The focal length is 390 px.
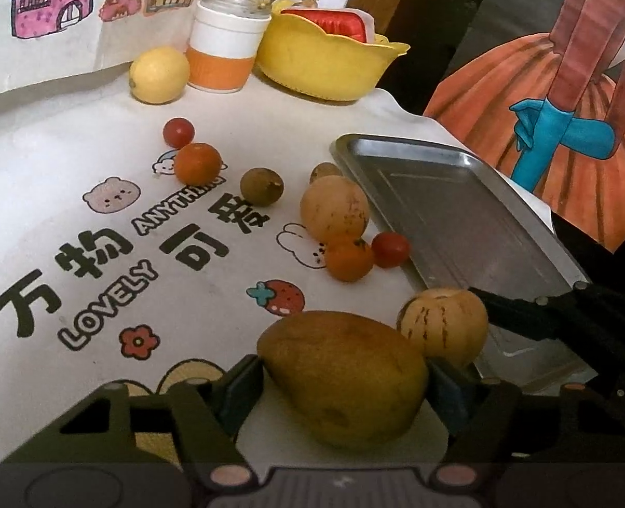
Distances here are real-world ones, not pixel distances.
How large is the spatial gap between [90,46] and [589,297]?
39.2 centimetres

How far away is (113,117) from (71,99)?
4.7 cm

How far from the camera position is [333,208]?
233 mm

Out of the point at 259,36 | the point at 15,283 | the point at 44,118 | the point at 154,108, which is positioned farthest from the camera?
the point at 259,36

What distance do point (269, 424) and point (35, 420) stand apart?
99 millimetres

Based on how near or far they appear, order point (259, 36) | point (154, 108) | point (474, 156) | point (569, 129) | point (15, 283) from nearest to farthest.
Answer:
point (15, 283), point (154, 108), point (259, 36), point (474, 156), point (569, 129)

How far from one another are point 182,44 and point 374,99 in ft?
0.969

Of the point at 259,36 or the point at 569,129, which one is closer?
the point at 259,36

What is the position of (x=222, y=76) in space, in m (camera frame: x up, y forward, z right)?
(0.189, 0.372, -0.098)

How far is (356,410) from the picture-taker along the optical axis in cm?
12.7

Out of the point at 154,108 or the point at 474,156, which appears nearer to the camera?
the point at 154,108

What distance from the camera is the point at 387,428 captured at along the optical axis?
12.8 centimetres

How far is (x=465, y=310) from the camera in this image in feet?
0.567

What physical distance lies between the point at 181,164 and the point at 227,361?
13.9 centimetres

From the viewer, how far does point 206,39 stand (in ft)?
1.113

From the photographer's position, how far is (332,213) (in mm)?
233

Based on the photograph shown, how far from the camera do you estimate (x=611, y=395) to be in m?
0.113

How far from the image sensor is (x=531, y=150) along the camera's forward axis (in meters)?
0.715

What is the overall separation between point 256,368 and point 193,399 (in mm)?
50

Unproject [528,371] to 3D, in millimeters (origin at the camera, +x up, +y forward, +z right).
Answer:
(-78, 217, 142)

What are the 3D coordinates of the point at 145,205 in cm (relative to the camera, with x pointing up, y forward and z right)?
(3.1, 22.3, -10.4)

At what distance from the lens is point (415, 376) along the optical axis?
0.132m

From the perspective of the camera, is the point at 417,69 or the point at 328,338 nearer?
the point at 328,338
